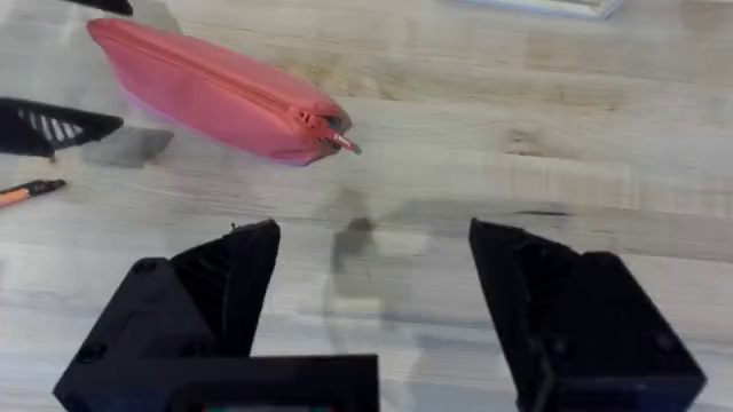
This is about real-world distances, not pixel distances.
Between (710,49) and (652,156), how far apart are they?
0.13m

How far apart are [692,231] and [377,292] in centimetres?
32.8

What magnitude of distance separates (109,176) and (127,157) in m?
0.03

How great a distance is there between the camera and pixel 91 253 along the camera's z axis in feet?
1.40

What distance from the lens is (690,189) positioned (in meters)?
0.43

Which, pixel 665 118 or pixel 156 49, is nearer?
pixel 156 49

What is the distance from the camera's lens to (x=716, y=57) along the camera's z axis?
1.440 ft

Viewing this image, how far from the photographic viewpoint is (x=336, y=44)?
44.1cm

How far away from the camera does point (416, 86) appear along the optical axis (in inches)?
17.23

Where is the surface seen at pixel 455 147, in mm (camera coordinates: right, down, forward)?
(86, -55, 433)

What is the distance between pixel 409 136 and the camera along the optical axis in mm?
434

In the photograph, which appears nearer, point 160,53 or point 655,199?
point 160,53

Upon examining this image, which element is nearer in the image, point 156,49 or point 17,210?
point 156,49

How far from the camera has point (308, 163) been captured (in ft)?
1.41

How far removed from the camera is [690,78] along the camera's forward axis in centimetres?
43.8

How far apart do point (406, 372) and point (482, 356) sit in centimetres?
7.8

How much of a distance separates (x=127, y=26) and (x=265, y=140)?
144mm

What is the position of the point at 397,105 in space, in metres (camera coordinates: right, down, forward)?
(0.027, -0.099, 0.436)

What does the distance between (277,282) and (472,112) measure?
26.5 centimetres

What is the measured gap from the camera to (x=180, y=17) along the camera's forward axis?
17.47 inches

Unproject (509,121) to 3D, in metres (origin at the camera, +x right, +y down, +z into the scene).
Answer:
(0.143, -0.082, 0.435)
